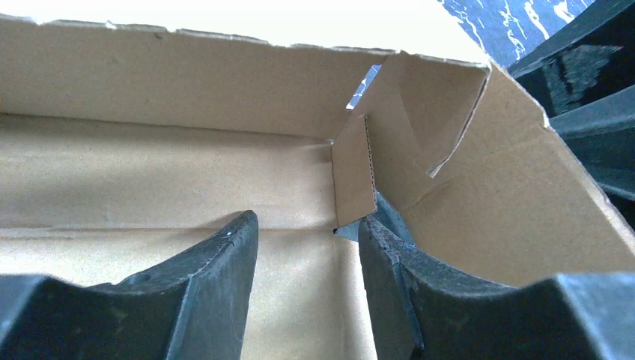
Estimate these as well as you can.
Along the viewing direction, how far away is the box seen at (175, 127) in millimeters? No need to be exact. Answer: It's roughly 155 millimeters from the lens.
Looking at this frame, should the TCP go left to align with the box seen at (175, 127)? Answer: yes
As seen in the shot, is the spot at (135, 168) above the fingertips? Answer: Yes.
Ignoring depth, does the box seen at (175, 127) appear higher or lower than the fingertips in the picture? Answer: In the picture, the box seen at (175, 127) appears higher than the fingertips.
